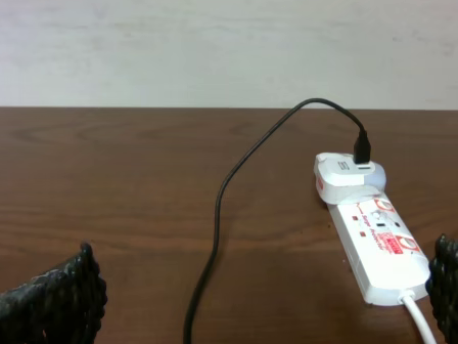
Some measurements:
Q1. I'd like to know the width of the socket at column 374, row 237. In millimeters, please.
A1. 67 millimeters.

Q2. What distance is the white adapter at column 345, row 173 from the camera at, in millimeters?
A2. 344 millimeters.

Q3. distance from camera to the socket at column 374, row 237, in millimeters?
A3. 311 millimeters.

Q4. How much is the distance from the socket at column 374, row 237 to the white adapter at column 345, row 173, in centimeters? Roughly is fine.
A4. 7 centimeters.

